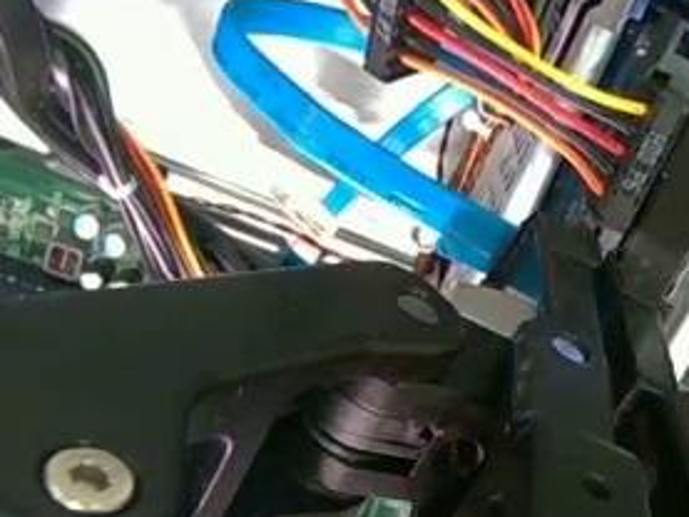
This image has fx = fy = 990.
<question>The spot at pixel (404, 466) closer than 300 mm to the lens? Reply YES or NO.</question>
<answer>YES</answer>
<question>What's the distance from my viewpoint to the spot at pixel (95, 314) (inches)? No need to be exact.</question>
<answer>4 in.</answer>
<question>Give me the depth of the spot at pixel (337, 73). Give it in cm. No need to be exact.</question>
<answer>Roughly 32 cm from the viewpoint.</answer>
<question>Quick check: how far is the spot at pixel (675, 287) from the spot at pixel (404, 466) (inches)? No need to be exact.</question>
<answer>They're about 3 in apart.</answer>
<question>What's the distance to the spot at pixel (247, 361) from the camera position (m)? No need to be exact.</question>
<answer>Estimated at 0.09 m.</answer>
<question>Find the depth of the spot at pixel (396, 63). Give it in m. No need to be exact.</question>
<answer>0.18 m from the camera.</answer>
